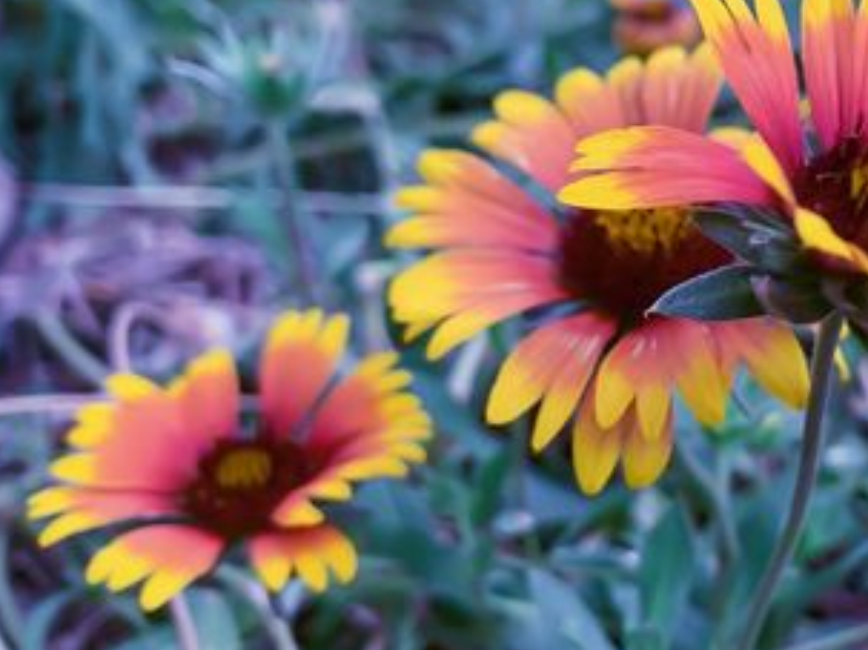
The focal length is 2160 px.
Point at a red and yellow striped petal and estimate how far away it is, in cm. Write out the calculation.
Pixel: (660, 170)
Edges: (574, 170), (769, 187)
Size in the image = √((769 − 574)² + (187 − 170)²) = 196 px
Actual size ≈ 2.0 cm
Depth = focal length × actual size / size in the image = 2160 × 2.0 / 196 = 22.0 cm
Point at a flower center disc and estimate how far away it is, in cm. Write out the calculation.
Pixel: (634, 259)
Edges: (562, 267), (723, 250)
Size in the image = √((723 − 562)² + (267 − 250)²) = 162 px
Actual size ≈ 2.1 cm
Depth = focal length × actual size / size in the image = 2160 × 2.1 / 162 = 28.0 cm
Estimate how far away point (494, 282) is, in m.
0.264
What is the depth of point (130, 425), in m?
0.286
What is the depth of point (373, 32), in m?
0.478
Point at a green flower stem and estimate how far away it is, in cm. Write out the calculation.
Pixel: (293, 210)
Edges: (273, 121), (313, 302)
Size in the image = √((313 − 273)² + (302 − 121)²) = 185 px
Actual size ≈ 3.1 cm
Depth = focal length × actual size / size in the image = 2160 × 3.1 / 185 = 36.2 cm
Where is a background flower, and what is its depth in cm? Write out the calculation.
Pixel: (233, 465)
Edges: (41, 534), (416, 402)
Size in the image = √((416 − 41)² + (534 − 402)²) = 398 px
Actual size ≈ 5.3 cm
Depth = focal length × actual size / size in the image = 2160 × 5.3 / 398 = 28.8 cm
